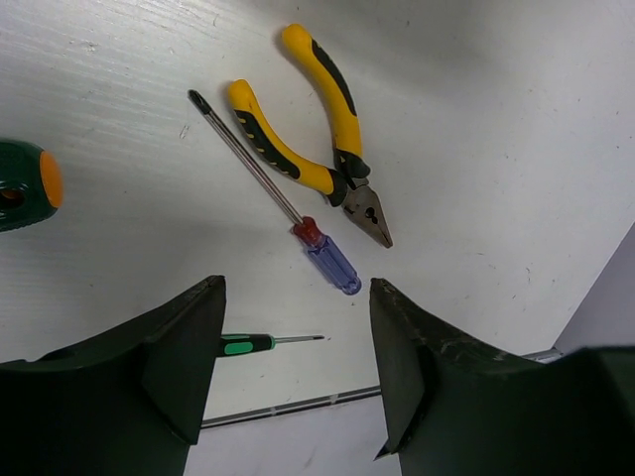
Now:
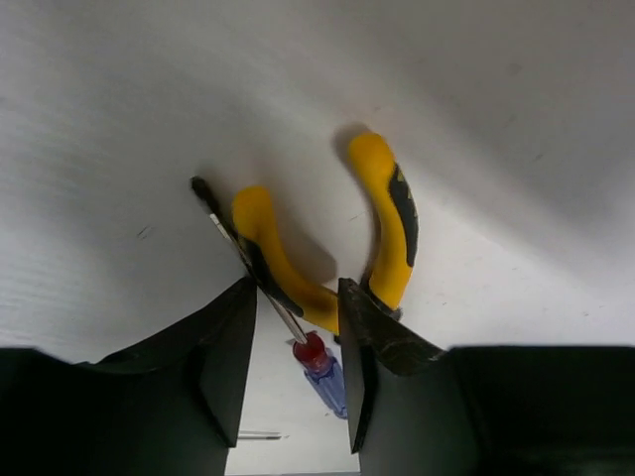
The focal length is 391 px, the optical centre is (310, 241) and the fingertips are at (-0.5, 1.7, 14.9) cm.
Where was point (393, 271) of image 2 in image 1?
[344, 122]
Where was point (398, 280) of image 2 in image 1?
[351, 129]
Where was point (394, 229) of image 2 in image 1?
[330, 86]
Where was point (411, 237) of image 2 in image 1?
[344, 89]
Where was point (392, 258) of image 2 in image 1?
[339, 111]
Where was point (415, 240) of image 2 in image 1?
[348, 91]
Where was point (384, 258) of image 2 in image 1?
[334, 115]
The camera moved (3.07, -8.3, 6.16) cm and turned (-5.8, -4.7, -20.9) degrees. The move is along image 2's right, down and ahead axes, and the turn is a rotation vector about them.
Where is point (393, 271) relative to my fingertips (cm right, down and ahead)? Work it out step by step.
In image 1: (344, 122)
Lens distortion: small
Corrected for the turn = (344, 122) rotated by (5.8, 4.7, 20.9) degrees = (428, 103)
Parallax in y = 103 - 271 = -168 px
Pixels from centre = 103 - 241 = -138 px
Depth = (focal length * move down - pixels from centre * move ahead) / parallax = (391 * (-8.3) - (-138) * 6.16) / (-168) = (-3245.3 - (-850.08)) / (-168) = -2395.22 / (-168) = 14.3 cm
Right of the camera = (x - centre x) * depth / focal length = (393 - 310) * 14.3 / 391 = 3.0 cm
Down from the camera = (y - centre y) * depth / focal length = (271 - 241) * 14.3 / 391 = 1.1 cm
From the fingertips = (right, down, depth) - fingertips = (3.0, 1.1, 14.3) - (-0.5, 1.7, 14.9) = (3.5, -0.6, -0.6) cm
Would the fingertips close on that exact spot? maybe
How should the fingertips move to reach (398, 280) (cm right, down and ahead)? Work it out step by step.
In image 1: (351, 129)
Lens distortion: small
Corrected for the turn = (351, 129) rotated by (5.8, 4.7, 20.9) degrees = (432, 113)
Parallax in y = 113 - 280 = -167 px
Pixels from centre = 113 - 241 = -128 px
Depth = (focal length * move down - pixels from centre * move ahead) / parallax = (391 * (-8.3) - (-128) * 6.16) / (-167) = (-3245.3 - (-788.48)) / (-167) = -2456.82 / (-167) = 14.7 cm
Right of the camera = (x - centre x) * depth / focal length = (398 - 310) * 14.7 / 391 = 3.3 cm
Down from the camera = (y - centre y) * depth / focal length = (280 - 241) * 14.7 / 391 = 1.5 cm
From the fingertips = (right, down, depth) - fingertips = (3.3, 1.5, 14.7) - (-0.5, 1.7, 14.9) = (3.8, -0.2, -0.2) cm
Would the fingertips close on that exact spot? maybe
